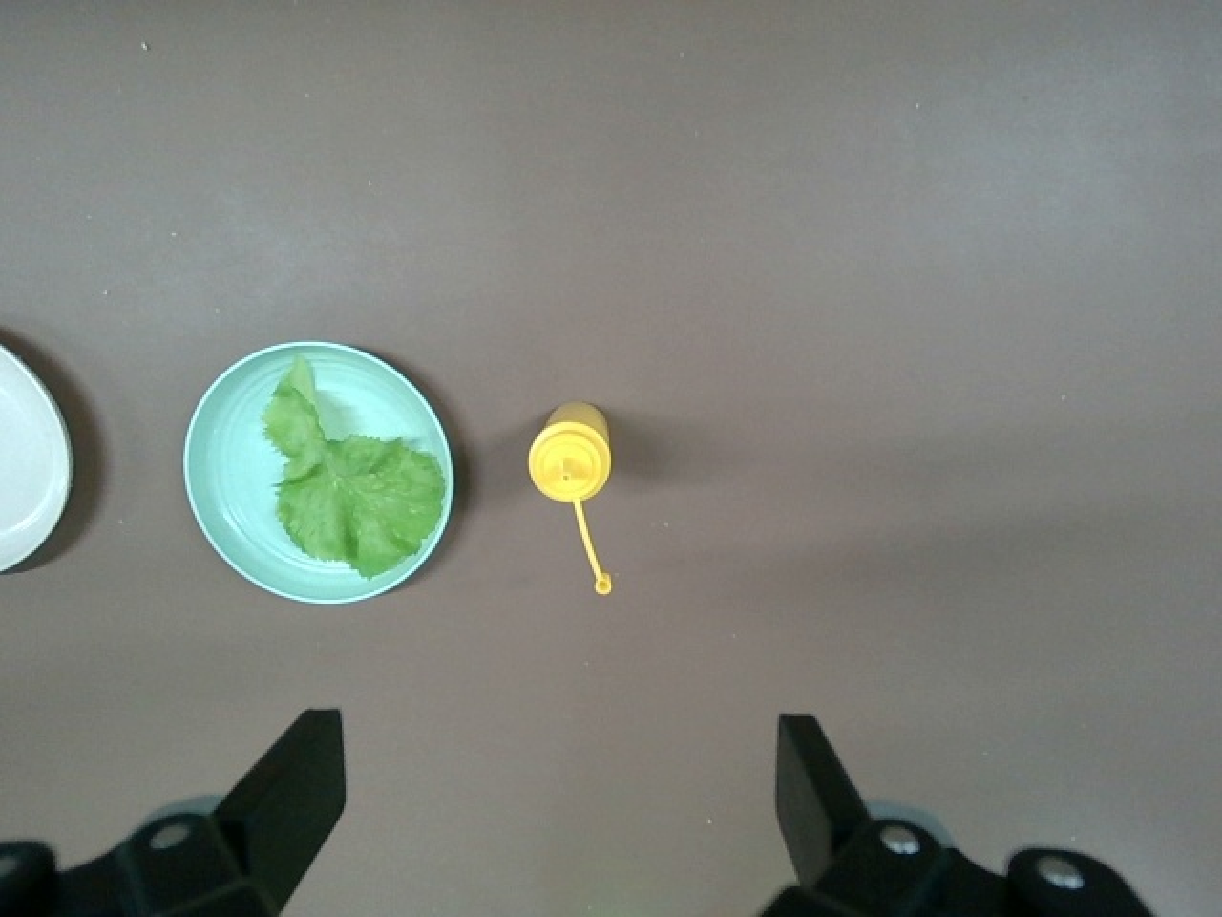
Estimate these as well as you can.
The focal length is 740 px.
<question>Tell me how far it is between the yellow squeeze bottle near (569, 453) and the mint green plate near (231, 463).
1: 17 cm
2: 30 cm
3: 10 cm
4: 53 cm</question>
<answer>2</answer>
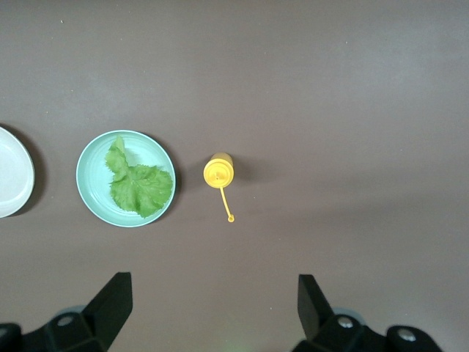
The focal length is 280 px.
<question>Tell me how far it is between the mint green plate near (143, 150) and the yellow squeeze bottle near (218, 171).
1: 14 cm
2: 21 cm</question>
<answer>2</answer>
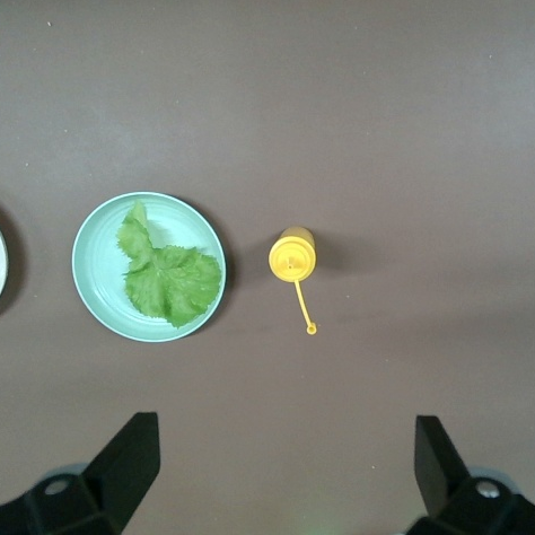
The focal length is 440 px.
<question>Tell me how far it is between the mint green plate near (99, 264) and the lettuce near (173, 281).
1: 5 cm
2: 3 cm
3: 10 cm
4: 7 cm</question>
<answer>3</answer>
